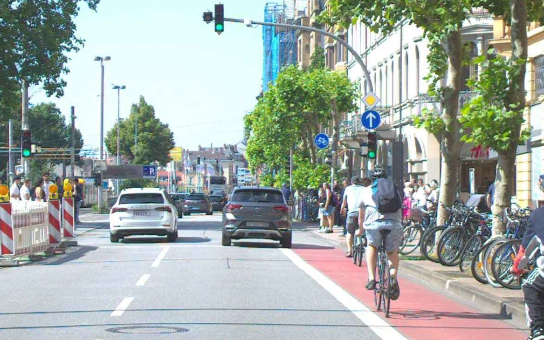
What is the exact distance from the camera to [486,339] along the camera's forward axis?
1622 centimetres

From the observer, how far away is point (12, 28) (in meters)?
60.7

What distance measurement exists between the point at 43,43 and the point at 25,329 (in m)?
44.8

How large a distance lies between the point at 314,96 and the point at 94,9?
13518 millimetres

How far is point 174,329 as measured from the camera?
1638cm

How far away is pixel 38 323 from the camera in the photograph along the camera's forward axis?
56.3ft

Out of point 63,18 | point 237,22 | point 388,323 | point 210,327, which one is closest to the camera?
point 210,327

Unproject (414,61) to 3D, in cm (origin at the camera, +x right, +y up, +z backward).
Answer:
(674, 513, -7606)

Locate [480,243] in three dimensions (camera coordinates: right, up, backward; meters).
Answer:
(3.74, -1.31, -28.72)

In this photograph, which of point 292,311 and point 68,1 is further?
point 68,1

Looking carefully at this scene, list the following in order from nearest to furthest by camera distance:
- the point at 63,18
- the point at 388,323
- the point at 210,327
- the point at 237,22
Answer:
the point at 210,327, the point at 388,323, the point at 237,22, the point at 63,18

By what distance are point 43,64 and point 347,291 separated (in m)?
39.5

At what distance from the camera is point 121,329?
53.9 ft

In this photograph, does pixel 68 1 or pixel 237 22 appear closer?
pixel 237 22

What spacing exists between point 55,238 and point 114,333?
65.5 feet

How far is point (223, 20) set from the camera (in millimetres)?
46990

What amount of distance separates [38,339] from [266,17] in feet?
107

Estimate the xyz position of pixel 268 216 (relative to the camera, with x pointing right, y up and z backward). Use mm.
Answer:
(-78, -1152, -39493)

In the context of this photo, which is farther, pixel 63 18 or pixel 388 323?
pixel 63 18

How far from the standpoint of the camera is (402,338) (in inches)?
629

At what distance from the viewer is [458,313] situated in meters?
19.5

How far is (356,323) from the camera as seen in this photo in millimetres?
17609

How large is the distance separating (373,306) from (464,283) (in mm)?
3982
